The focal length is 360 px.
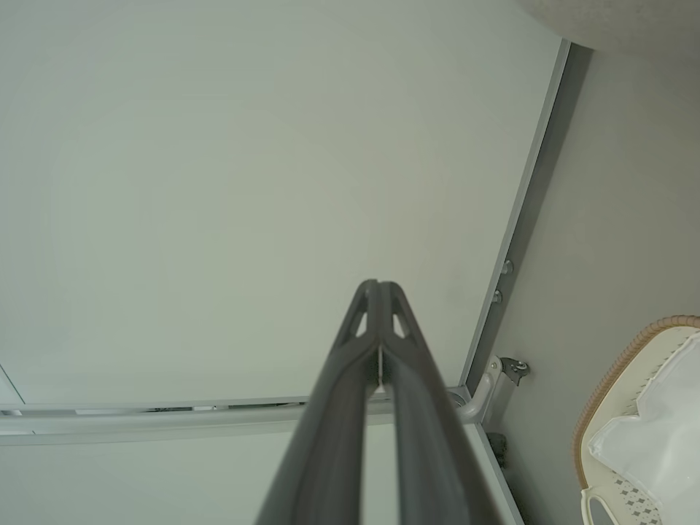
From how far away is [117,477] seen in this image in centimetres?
73.1

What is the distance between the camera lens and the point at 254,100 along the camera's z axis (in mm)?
606

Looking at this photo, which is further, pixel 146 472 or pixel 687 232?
pixel 146 472

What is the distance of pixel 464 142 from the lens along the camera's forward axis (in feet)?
2.176

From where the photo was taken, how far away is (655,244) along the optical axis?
0.492m

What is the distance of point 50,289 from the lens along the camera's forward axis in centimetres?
74.3

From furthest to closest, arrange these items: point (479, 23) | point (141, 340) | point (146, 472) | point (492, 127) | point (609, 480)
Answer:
point (141, 340), point (146, 472), point (492, 127), point (479, 23), point (609, 480)

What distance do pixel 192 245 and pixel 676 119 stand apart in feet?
2.699

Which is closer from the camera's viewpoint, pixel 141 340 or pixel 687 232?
pixel 687 232

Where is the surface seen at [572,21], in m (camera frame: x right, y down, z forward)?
(0.186, -0.201, 0.282)

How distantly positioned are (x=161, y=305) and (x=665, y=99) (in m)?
0.969

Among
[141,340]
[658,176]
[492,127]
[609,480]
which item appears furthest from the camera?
[141,340]

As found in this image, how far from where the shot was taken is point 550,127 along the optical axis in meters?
0.731

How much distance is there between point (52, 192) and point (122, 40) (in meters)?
0.297

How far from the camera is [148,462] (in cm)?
76.2

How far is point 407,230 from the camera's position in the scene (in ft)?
2.464

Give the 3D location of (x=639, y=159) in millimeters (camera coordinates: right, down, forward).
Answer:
(445, -159, 520)

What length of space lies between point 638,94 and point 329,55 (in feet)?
1.601

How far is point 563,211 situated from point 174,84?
744 millimetres

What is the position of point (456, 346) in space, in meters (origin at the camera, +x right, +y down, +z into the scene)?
(0.283, 0.223, 0.937)

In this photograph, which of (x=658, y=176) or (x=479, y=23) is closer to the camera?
(x=658, y=176)

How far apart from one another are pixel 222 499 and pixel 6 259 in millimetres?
629

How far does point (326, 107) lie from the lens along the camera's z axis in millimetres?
620
